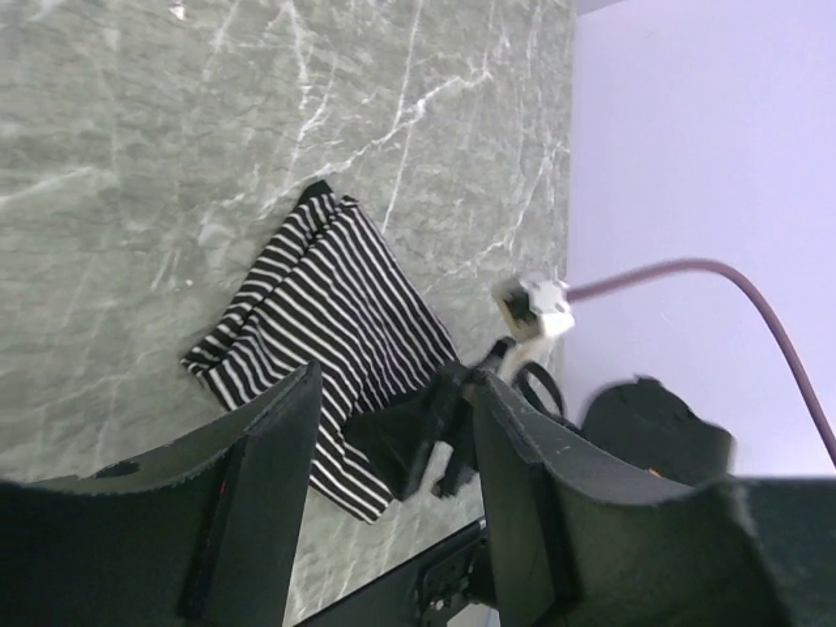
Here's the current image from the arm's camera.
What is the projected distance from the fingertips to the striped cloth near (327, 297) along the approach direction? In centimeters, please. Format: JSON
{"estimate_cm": 16.5}
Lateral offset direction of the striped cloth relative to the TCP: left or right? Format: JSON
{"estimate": "left"}
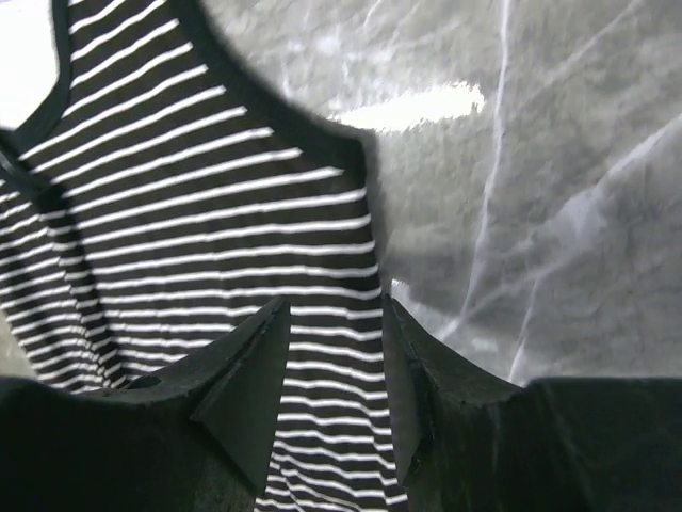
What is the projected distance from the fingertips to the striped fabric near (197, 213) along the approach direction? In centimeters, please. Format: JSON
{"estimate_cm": 5.8}
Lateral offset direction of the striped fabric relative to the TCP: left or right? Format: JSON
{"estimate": "left"}
